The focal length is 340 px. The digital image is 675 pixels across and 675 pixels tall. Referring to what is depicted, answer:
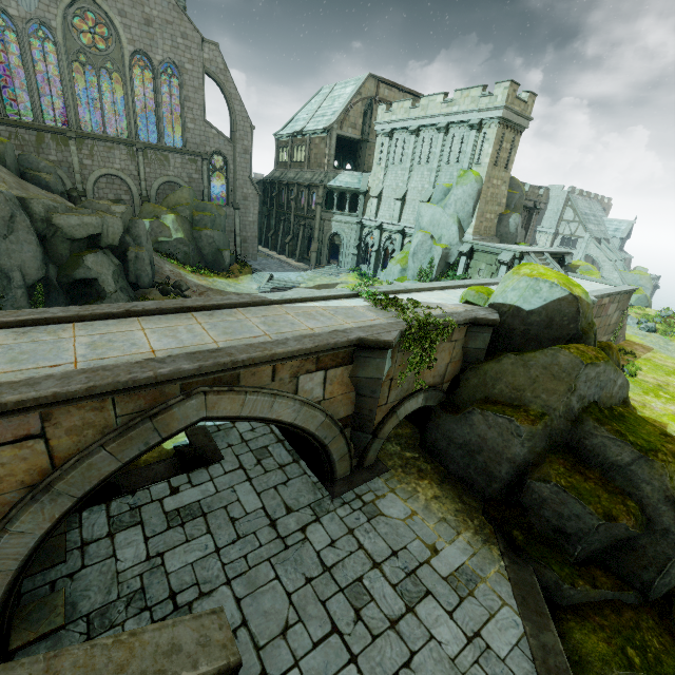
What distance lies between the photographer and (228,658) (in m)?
3.26

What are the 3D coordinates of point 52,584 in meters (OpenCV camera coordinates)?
(-6.04, 5.23, 7.14)

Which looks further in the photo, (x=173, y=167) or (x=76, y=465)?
(x=173, y=167)

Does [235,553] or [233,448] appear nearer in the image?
[235,553]

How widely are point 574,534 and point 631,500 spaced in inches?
64.9

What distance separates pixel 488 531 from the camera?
31.5 feet

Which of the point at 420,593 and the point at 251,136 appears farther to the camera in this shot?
the point at 251,136

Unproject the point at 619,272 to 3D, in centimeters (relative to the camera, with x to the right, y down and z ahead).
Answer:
(4582, -1053, 5481)

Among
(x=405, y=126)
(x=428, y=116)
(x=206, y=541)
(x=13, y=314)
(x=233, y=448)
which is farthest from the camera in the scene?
(x=405, y=126)

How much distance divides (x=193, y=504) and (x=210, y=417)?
4045 millimetres

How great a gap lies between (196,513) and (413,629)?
5.92 meters

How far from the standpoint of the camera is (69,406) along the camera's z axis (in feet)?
17.8

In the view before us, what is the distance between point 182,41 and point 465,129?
2597 centimetres

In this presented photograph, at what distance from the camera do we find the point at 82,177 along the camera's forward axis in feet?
96.0

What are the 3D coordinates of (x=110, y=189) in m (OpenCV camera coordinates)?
(-20.72, -13.51, 30.77)

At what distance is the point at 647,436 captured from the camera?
29.4 ft

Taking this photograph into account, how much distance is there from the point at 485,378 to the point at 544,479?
3.47 meters

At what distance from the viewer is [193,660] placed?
10.2ft

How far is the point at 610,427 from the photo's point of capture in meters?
9.05

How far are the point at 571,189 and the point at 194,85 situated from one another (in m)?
60.8

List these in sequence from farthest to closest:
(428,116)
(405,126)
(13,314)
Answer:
(405,126), (428,116), (13,314)

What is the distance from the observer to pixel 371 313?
11227 mm

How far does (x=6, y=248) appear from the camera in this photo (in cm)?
1722
